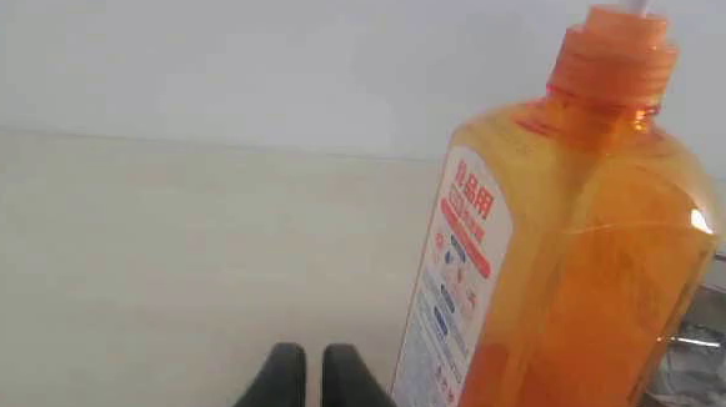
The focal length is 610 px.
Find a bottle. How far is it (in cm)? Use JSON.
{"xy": [574, 236], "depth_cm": 18.9}
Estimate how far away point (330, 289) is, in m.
0.468
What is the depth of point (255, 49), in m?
0.629
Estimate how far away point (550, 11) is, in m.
0.626
